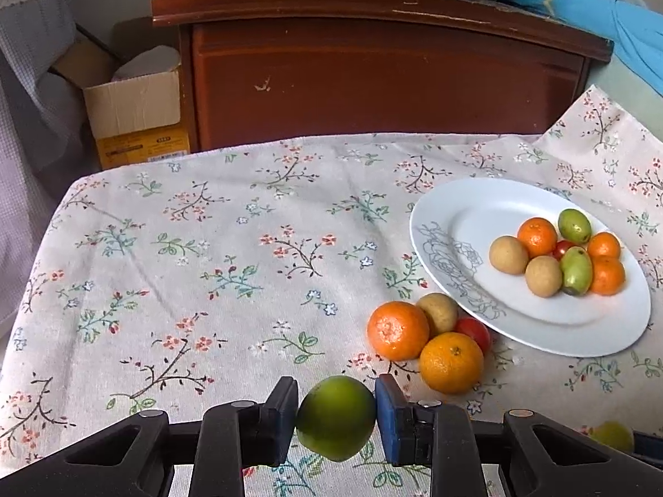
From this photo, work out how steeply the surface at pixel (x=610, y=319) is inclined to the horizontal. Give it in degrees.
15 deg

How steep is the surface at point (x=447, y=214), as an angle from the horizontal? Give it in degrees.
16 deg

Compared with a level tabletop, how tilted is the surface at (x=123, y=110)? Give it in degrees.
80 deg

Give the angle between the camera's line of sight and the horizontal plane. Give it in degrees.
40 deg

